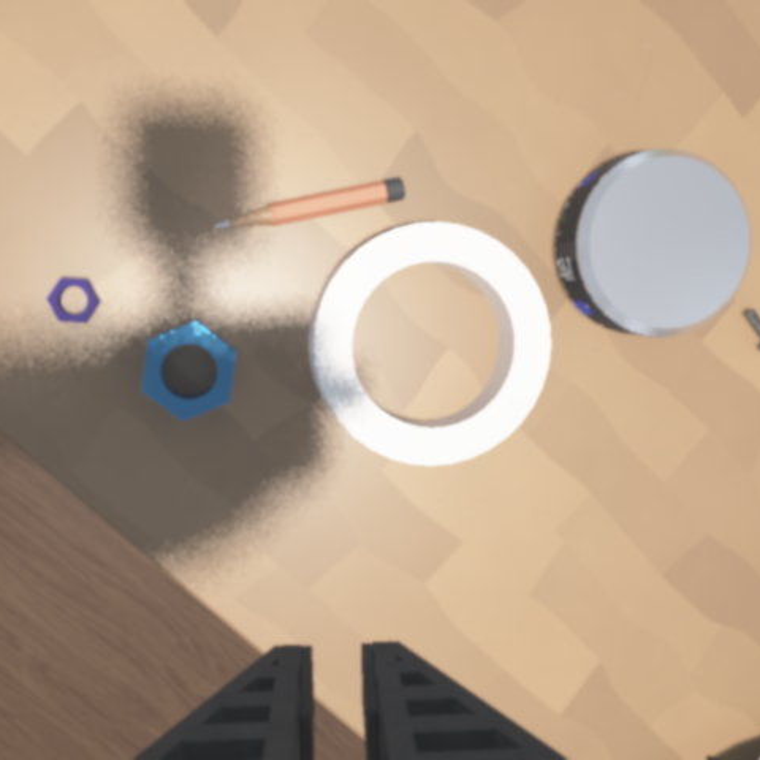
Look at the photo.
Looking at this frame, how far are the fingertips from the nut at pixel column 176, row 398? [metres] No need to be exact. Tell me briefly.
Estimated at 0.28 m.

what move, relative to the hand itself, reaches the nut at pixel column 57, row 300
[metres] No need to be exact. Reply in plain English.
0.12 m left, 0.01 m up and 0.28 m forward to reach the nut at pixel column 57, row 300.

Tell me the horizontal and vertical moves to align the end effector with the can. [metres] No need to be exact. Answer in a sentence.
Move the gripper 0.15 m right and 0.03 m up.

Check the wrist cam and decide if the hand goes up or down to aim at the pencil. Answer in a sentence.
Go up to aim at the pencil.

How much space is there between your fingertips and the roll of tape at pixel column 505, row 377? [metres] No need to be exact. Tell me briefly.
My estimate: 0.30 m.

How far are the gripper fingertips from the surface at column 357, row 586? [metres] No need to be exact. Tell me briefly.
Something like 0.31 m.

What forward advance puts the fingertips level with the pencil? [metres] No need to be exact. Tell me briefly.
Roughly 0.30 m ahead of the tips.

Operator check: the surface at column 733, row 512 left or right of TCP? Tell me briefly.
My answer: right.

